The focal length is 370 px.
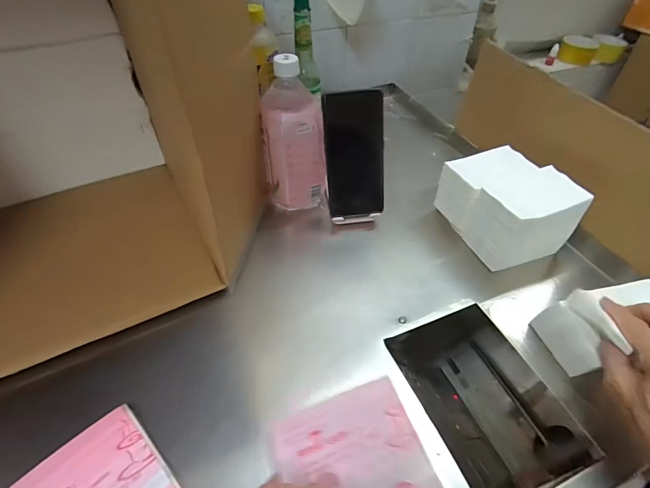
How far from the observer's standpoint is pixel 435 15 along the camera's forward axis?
0.729m

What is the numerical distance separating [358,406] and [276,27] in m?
0.618

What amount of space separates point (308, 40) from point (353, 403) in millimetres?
473

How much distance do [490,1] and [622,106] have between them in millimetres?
509

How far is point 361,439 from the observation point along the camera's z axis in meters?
0.315

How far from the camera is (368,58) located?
728 millimetres

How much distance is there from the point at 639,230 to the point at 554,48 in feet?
2.511

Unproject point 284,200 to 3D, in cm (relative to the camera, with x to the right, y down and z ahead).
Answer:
(-5.9, -6.3, 52.7)

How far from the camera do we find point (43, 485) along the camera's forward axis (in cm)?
29.1

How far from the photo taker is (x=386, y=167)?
0.611 metres

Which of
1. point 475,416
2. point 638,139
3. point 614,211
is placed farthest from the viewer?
point 475,416

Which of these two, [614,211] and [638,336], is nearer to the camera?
[638,336]

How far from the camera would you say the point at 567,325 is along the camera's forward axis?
36.4 cm

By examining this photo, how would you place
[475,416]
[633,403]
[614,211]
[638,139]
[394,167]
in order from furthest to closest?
[394,167] → [475,416] → [614,211] → [638,139] → [633,403]

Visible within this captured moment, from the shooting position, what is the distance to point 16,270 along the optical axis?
46.8 cm

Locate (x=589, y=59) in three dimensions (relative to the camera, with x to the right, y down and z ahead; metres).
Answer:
(0.717, -0.500, 0.991)

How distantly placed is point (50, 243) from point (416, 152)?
1.914ft

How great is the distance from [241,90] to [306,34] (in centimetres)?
14.3

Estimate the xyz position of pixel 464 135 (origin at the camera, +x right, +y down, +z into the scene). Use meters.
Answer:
(0.235, -0.183, 0.614)

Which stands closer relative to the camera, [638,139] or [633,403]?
[633,403]

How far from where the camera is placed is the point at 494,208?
42.0 cm

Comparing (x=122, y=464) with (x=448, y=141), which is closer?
(x=122, y=464)

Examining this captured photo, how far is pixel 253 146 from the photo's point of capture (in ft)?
1.554
